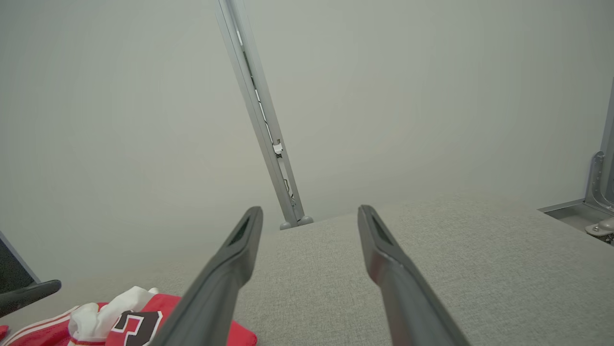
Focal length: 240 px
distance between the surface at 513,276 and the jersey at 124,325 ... 374 mm
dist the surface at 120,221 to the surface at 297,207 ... 549 mm
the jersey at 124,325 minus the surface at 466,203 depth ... -180 mm
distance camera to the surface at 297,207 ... 726 mm
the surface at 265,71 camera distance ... 606 mm
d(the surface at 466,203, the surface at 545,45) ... 553 mm
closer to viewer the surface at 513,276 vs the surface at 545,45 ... the surface at 513,276
